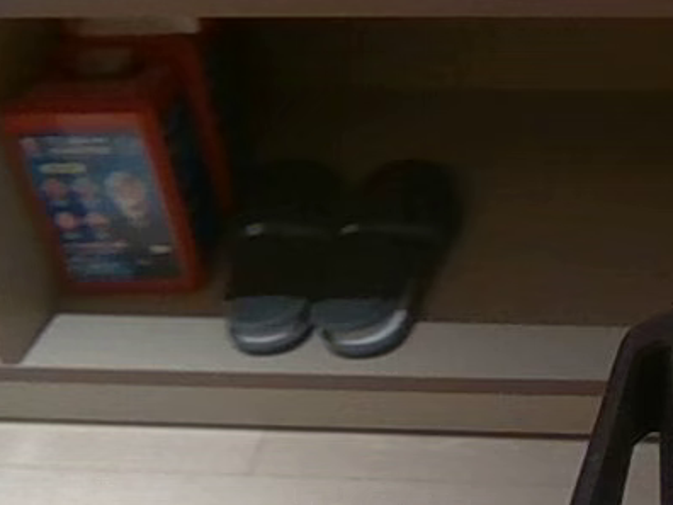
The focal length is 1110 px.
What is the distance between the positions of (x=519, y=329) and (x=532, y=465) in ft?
0.413

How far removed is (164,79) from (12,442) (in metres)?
0.366

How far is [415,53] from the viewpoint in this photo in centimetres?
134.8

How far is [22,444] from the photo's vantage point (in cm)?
111.0

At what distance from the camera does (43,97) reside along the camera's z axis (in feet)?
3.508

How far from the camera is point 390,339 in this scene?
100.3 centimetres

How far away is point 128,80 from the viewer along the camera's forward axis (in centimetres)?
107.4

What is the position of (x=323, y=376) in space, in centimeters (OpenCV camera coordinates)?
(-0.8, 11.0, 100.6)

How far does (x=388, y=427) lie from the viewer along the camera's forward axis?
1.027 metres

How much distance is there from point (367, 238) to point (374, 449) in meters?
0.206

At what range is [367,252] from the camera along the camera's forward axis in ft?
3.540

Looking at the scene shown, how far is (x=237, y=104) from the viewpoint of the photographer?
50.82 inches

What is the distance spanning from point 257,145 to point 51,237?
0.294 m

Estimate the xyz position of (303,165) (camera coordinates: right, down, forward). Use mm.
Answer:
(-27, -89, 1222)

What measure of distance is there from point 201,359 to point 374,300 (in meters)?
0.164

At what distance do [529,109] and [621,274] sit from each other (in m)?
0.319

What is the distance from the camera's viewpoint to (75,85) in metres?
1.079

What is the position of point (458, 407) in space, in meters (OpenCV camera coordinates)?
(0.109, 0.138, 0.989)
